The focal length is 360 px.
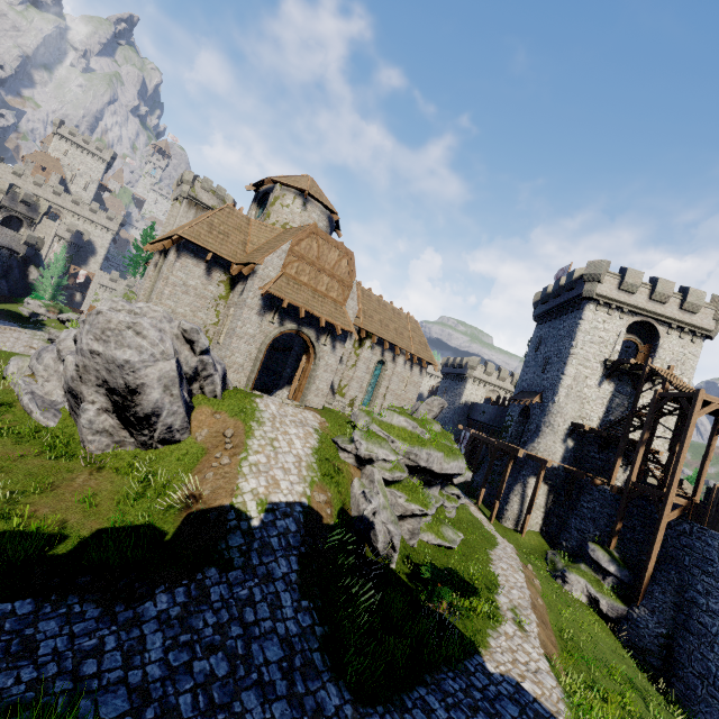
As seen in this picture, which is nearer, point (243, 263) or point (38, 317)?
point (243, 263)

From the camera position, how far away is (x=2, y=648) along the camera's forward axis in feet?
19.4

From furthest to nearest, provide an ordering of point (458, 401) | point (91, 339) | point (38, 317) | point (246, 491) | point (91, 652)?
point (458, 401)
point (38, 317)
point (91, 339)
point (246, 491)
point (91, 652)

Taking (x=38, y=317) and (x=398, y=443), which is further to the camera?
(x=38, y=317)

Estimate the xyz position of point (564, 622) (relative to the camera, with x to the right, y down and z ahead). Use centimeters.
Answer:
(947, 1217, 1661)

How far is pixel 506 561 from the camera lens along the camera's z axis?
19.0 metres

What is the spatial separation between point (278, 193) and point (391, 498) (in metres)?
18.1

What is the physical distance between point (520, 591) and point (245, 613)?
1347cm

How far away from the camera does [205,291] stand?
61.2ft

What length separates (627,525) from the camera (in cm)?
2211

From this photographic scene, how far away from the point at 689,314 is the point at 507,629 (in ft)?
101

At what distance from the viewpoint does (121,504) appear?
1079 cm

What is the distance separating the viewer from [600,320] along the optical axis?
3016 centimetres

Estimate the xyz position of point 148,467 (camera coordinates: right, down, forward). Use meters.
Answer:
(-7.33, 3.77, 12.51)

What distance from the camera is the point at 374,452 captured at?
50.6 ft

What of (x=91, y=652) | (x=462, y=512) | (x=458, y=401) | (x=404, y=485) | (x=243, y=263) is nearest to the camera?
(x=91, y=652)

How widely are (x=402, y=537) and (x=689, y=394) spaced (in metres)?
18.3

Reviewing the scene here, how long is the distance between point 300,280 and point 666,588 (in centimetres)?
2455

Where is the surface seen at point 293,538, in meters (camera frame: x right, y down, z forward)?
(-1.87, 5.09, 10.20)

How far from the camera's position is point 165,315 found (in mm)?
13812

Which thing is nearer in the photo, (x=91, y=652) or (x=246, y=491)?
(x=91, y=652)

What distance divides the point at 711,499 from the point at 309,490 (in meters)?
20.5

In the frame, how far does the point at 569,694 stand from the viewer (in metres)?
10.6
